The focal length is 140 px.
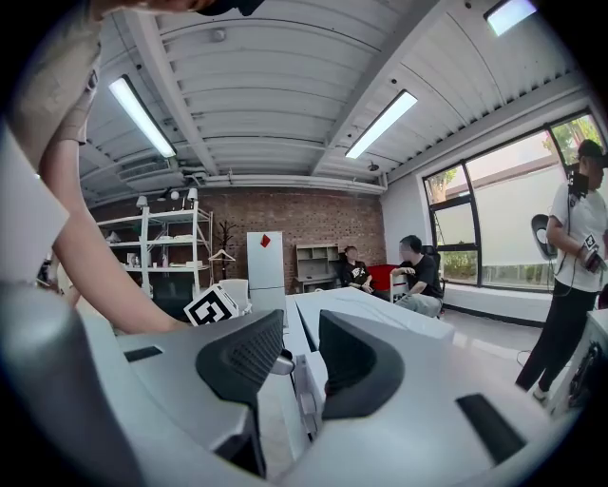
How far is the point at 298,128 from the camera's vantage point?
1773mm

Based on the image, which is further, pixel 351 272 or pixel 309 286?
pixel 309 286

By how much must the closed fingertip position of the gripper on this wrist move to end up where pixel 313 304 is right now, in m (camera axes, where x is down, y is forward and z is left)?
(0.160, 0.351, -0.042)

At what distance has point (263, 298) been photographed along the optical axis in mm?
2045

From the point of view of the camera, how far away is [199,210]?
6.720 feet

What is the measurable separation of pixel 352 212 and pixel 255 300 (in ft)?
9.092

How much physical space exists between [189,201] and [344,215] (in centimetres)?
311.4

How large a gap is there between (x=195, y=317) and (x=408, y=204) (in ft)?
12.399

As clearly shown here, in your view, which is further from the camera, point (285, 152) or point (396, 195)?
point (396, 195)

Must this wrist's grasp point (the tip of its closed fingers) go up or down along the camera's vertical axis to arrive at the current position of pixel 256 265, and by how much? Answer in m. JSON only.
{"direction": "down", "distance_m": 0.310}

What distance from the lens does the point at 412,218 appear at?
2.672 m

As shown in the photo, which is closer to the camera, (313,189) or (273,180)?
(273,180)

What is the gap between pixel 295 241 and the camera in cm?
288.4

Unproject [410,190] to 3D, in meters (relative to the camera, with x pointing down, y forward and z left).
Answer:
(-1.115, 2.633, -2.362)

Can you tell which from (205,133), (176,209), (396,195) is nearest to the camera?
(205,133)

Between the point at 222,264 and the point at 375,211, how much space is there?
3.642 m

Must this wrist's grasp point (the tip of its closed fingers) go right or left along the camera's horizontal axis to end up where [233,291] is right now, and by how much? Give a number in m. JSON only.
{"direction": "left", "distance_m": 0.978}

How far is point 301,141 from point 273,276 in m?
2.190

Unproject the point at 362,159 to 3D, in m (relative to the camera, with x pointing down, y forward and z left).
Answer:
(-1.655, 2.550, -1.189)

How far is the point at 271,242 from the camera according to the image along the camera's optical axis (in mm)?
2132

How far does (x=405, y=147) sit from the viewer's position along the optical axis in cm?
204.0

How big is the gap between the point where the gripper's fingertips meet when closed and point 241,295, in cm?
203.1

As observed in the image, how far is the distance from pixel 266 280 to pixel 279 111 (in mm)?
2323

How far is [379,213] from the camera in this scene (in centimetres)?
348.7

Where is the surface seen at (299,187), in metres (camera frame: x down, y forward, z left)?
(-1.161, 3.004, 0.081)

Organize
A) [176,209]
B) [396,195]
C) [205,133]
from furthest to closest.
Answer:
[396,195] → [176,209] → [205,133]

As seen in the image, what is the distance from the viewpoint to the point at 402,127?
5.203ft
